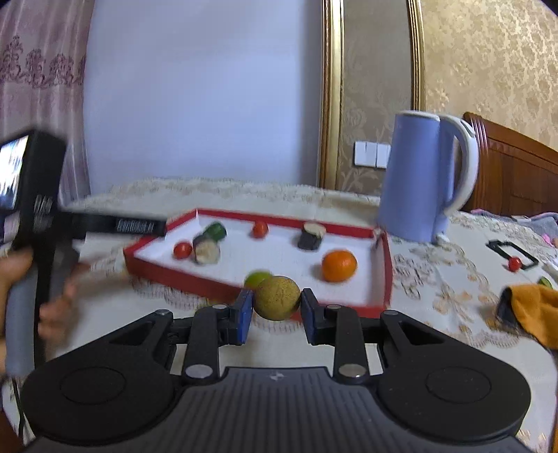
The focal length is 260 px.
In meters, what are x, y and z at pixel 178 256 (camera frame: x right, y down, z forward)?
(-0.136, 0.033, 0.343)

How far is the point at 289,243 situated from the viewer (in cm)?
40.6

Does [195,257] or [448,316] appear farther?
[195,257]

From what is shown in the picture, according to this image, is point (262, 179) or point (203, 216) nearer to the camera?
point (203, 216)

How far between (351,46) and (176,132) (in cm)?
83.4

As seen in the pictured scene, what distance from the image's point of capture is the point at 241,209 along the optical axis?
56.5cm

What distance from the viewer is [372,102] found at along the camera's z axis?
86.0 cm

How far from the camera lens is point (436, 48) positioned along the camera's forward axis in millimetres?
755

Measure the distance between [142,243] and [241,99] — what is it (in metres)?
0.871

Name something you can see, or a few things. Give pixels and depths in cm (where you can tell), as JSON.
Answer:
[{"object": "green fruit", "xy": [256, 277]}, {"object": "shallow white-floored tray", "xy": [386, 275], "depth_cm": 28.2}]

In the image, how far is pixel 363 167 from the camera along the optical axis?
0.955 meters

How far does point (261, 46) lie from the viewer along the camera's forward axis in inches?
35.10

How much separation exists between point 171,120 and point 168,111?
0.045 metres

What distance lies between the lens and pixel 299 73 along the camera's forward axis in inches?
36.43

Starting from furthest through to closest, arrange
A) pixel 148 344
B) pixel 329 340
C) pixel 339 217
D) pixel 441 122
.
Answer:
pixel 339 217 → pixel 441 122 → pixel 329 340 → pixel 148 344

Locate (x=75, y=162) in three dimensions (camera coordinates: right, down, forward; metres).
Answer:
(-1.114, -0.391, 1.088)

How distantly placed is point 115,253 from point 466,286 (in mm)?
529

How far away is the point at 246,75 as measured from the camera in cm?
94.7
